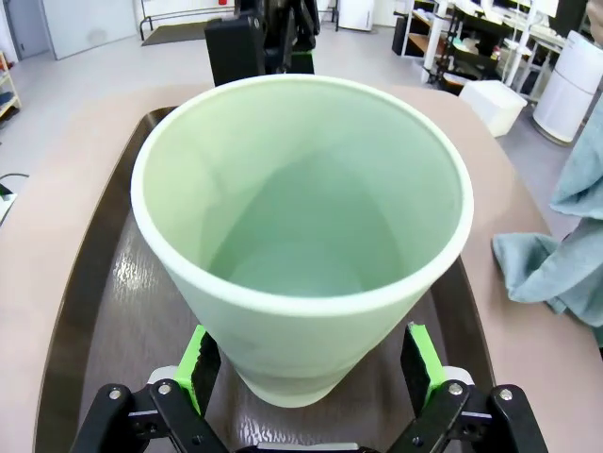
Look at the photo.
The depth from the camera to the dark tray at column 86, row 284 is 21 centimeters.
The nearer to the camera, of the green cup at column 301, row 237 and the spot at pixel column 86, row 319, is the green cup at column 301, row 237.
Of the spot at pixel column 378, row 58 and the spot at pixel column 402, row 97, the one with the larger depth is the spot at pixel column 378, row 58.
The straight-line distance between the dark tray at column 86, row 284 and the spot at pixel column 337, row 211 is 20 centimeters.
